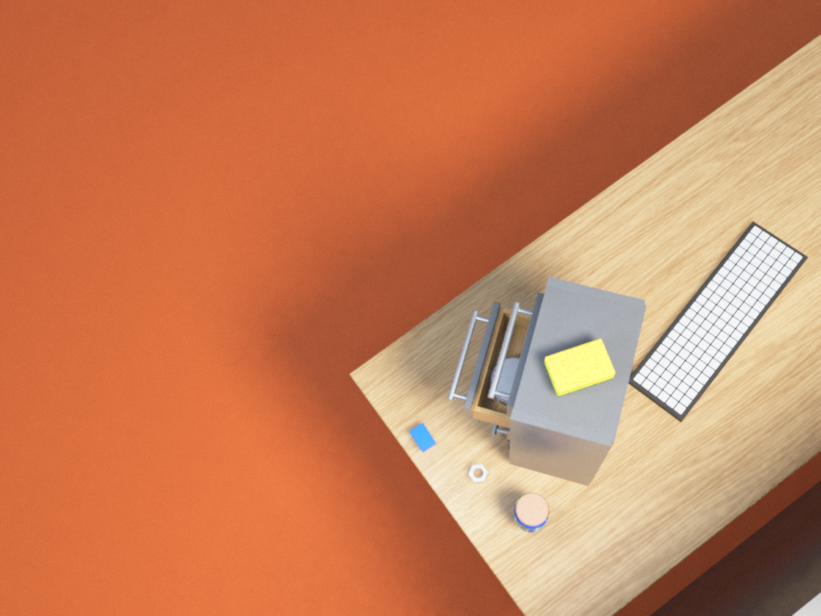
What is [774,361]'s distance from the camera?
183.6cm

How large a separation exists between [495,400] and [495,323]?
0.140m

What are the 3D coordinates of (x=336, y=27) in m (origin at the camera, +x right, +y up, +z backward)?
(-0.254, 0.961, -3.203)

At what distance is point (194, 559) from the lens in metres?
2.664

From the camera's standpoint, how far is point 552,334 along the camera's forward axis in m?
1.467

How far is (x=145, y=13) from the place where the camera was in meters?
3.301

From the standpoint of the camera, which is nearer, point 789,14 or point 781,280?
point 781,280

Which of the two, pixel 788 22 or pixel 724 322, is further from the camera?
pixel 788 22

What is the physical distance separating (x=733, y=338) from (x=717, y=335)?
0.101 ft

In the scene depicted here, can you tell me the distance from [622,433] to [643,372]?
0.127 m

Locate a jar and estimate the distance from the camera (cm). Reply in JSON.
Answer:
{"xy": [531, 512], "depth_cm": 168.3}

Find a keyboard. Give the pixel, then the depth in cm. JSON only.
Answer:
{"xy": [716, 321], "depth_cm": 186.0}

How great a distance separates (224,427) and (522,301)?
3.996 ft

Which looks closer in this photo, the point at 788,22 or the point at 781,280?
the point at 781,280

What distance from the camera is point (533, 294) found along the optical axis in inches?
75.98

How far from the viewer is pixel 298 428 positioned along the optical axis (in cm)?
275.8

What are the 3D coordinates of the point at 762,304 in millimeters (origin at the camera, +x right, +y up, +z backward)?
(700, 7, -1859)

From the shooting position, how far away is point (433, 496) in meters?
2.655

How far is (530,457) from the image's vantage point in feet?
5.539
